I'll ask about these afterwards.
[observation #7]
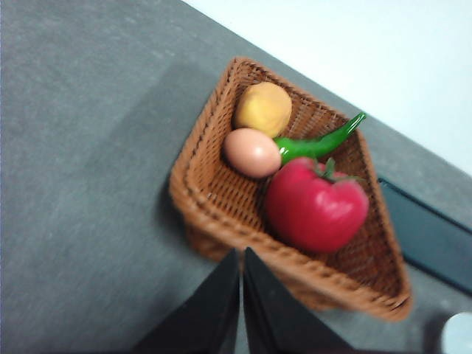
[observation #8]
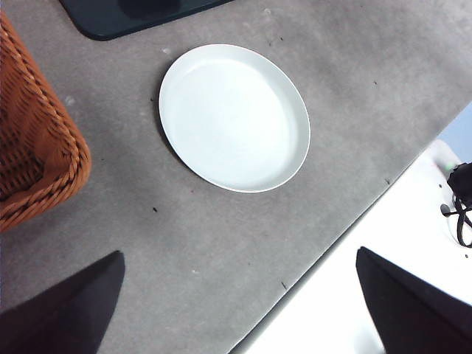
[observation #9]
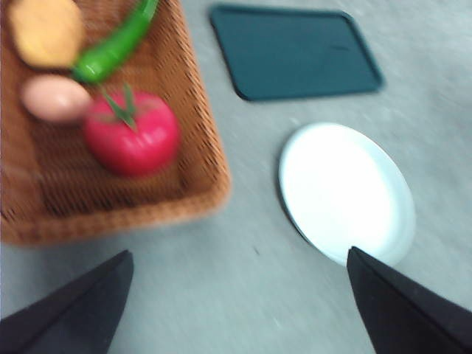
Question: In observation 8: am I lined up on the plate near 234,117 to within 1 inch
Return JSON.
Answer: {"answer": true}

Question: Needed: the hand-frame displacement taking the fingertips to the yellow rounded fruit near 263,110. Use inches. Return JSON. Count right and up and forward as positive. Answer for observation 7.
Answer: {"right_in": 0.9, "up_in": 0.6, "forward_in": 9.6}

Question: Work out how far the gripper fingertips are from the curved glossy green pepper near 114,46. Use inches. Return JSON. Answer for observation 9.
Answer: {"answer_in": 12.6}

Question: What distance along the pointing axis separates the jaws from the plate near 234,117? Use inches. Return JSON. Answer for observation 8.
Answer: {"answer_in": 11.6}

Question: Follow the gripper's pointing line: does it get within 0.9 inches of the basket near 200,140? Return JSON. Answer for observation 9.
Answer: {"answer": false}

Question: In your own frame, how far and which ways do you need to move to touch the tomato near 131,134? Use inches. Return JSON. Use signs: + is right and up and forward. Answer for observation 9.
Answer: {"right_in": -3.7, "up_in": 0.2, "forward_in": 6.9}

